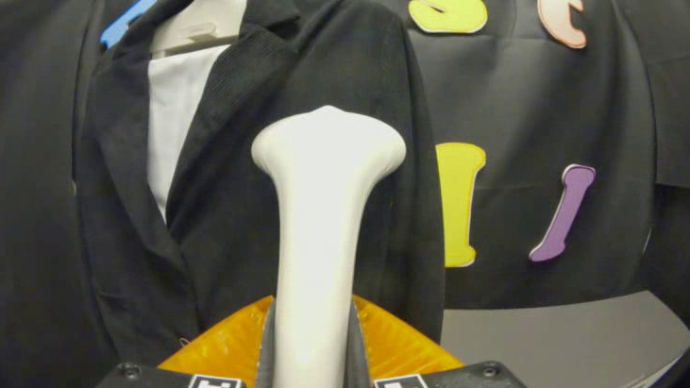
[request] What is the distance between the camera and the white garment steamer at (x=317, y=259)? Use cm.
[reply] 12.7 centimeters
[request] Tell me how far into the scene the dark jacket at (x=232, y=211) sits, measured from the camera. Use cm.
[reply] 24.1 centimeters
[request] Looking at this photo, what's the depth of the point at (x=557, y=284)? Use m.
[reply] 0.637 meters
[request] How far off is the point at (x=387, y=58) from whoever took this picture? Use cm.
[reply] 23.8 centimeters
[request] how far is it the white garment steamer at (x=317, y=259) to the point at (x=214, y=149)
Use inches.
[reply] 6.1 inches
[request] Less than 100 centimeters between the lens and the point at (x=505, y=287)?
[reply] Yep
